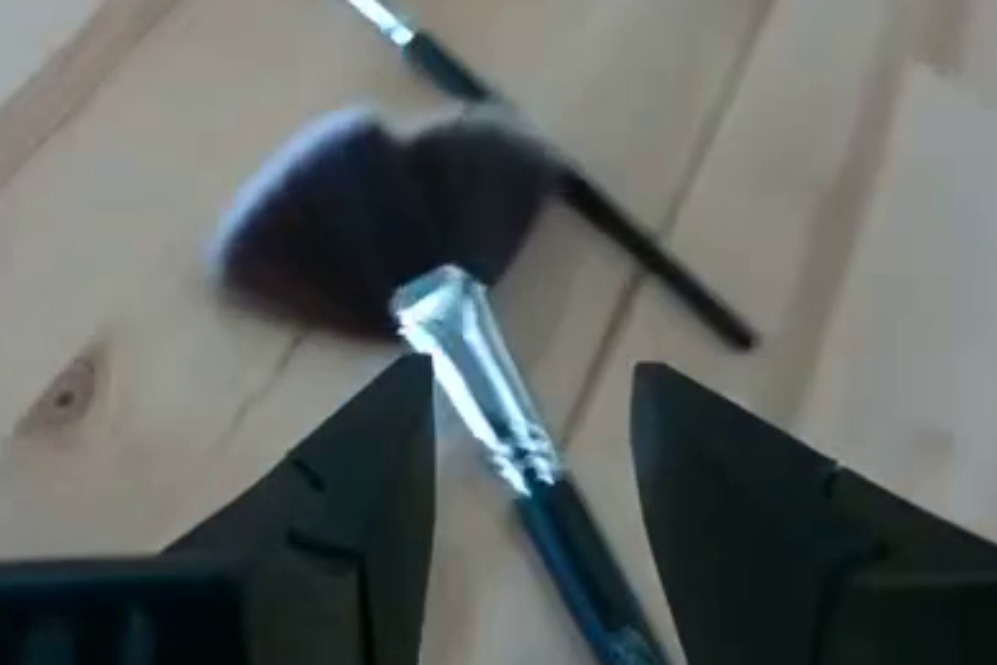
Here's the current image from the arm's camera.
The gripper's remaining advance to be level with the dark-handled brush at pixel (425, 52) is 3.8 inches.
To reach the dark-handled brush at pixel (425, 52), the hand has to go left.
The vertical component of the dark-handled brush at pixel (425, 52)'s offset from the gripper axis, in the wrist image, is 1.3 inches up.
